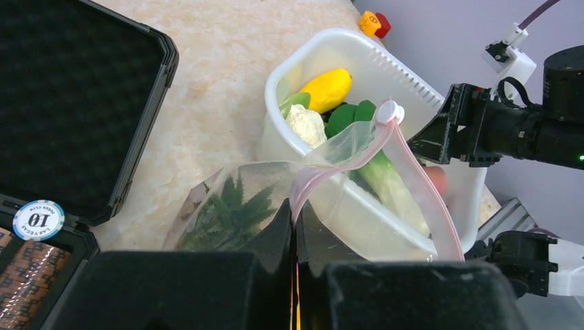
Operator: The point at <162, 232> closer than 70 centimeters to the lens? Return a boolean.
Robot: true
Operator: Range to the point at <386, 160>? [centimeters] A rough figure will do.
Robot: The camera sees the point at <386, 160> at a depth of 44 centimeters.
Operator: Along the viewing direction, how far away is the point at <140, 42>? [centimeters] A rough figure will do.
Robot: Measured from the camera, the point at <140, 42> is 29 centimeters away.
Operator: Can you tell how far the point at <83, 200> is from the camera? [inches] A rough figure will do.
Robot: In camera coordinates, the point at <83, 200> has a depth of 12 inches.
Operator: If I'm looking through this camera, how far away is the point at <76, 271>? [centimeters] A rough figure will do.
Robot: From the lens, the point at <76, 271> is about 28 centimeters away.
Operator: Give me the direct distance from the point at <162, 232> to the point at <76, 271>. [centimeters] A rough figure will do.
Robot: Going straight from the point at <162, 232> to the point at <76, 271> covers 10 centimeters.
